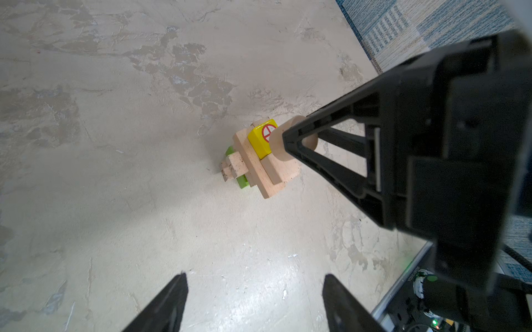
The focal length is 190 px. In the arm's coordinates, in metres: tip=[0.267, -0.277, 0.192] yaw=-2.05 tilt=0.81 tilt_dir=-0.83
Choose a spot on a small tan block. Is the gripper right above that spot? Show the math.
Small tan block: pixel (233, 159)
Going straight down, the gripper lands at: (209, 236)
Error right in the image ≈ 0.012 m
Error up in the image ≈ 0.082 m
Image right, in the arm's axes = (cos(yaw), sin(yaw)) = (cos(-2.05), sin(-2.05)) = (-0.461, -0.887)
Image up, in the arm's axes = (-sin(yaw), cos(yaw)) = (0.887, -0.461)
Move = error right * image right + error up * image up = 0.012 * (-0.461, -0.887) + 0.082 * (0.887, -0.461) = (0.067, -0.048) m
Goal = tip + move = (0.267, -0.277) + (0.067, -0.048) = (0.334, -0.325) m
Distance to move = sqrt(0.067^2 + (-0.048)^2) = 0.082 m
Lined up (within 0.02 m)? 0.082 >= 0.02, so no
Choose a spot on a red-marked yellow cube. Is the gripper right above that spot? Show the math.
Red-marked yellow cube: pixel (259, 135)
Going straight down, the gripper lands at: (209, 236)
Error right in the image ≈ 0.030 m
Error up in the image ≈ 0.098 m
Image right, in the arm's axes = (cos(yaw), sin(yaw)) = (cos(-2.05), sin(-2.05)) = (-0.461, -0.887)
Image up, in the arm's axes = (-sin(yaw), cos(yaw)) = (0.887, -0.461)
Move = error right * image right + error up * image up = 0.030 * (-0.461, -0.887) + 0.098 * (0.887, -0.461) = (0.073, -0.072) m
Goal = tip + move = (0.267, -0.277) + (0.073, -0.072) = (0.340, -0.349) m
Distance to move = sqrt(0.073^2 + (-0.072)^2) = 0.103 m
Lined up (within 0.02 m)? 0.103 >= 0.02, so no
